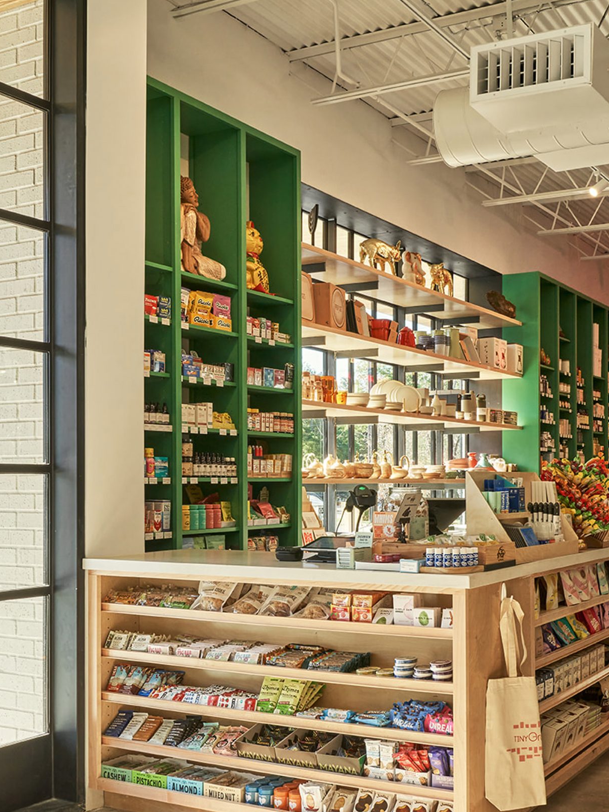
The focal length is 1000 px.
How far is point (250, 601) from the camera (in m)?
4.48
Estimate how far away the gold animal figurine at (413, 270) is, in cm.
908.2
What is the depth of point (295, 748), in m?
4.28
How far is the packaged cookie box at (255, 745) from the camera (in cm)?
438.3
